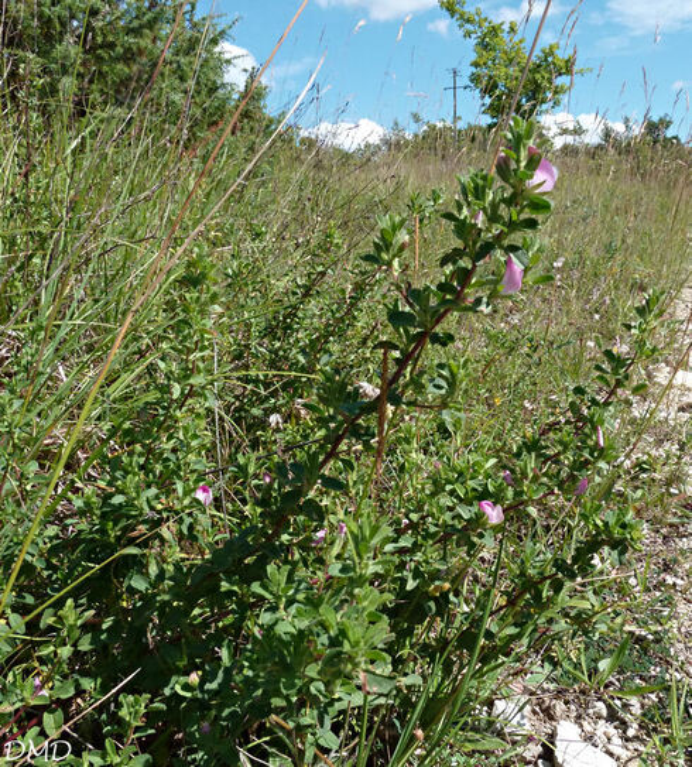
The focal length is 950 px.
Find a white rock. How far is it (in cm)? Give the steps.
Location: (576, 749)
Opposite edges: (555, 735), (616, 766)
Size in the image = sqrt((616 - 555)**2 + (766 - 735)**2) = 68 px
True size ~ 6.5 cm
Distance = focal length * true size / size in the image = 950 * 6.5 / 68 = 90.8 cm
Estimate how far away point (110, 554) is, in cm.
82.9
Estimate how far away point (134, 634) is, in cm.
81.6
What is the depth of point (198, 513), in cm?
87.0
